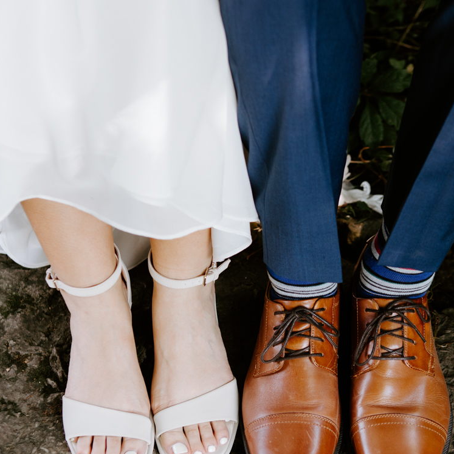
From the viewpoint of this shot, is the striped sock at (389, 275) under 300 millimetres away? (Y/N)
N.
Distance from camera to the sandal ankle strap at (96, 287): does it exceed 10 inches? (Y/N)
Y.
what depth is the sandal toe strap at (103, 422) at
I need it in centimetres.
57.2 centimetres.
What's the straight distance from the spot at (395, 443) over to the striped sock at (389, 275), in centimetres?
17.2 centimetres.
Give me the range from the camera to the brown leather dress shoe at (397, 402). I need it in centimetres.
56.3 centimetres.
